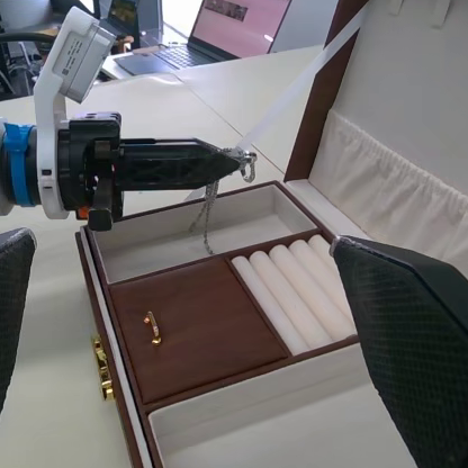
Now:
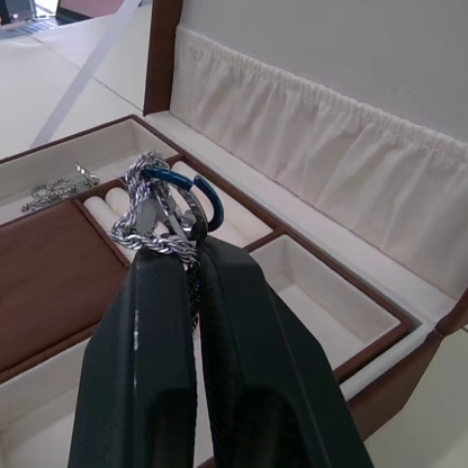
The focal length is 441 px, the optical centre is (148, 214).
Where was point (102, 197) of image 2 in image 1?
[247, 257]
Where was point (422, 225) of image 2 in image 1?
out of view
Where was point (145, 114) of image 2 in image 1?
[286, 180]
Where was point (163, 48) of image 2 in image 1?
[313, 127]
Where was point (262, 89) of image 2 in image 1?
[408, 186]
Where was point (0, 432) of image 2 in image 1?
[159, 441]
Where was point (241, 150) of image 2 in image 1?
[376, 232]
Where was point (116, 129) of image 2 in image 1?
[259, 192]
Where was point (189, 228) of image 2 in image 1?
moved
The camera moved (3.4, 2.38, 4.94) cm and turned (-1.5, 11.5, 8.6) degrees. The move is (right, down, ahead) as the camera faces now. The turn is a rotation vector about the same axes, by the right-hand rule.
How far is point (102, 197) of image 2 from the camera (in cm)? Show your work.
Match in image 1: (247, 257)
Lens distortion: small
Corrected for the turn = (247, 257) rotated by (1.5, -11.5, -8.6) degrees = (161, 236)
Parallax in x = 161 - 102 = 59 px
Pixels from centre = 161 - 148 = 13 px
Depth = (focal length · move right - pixels from centre · move ahead) / parallax = (441 · 3.4 - 13 · 4.94) / 59 = (1499.4 - 64.22) / 59 = 1435.18 / 59 = 24.3 cm
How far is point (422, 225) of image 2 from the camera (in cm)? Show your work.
Match in image 1: out of view, so can't triangulate
Estimated depth ≈ 17.6 cm
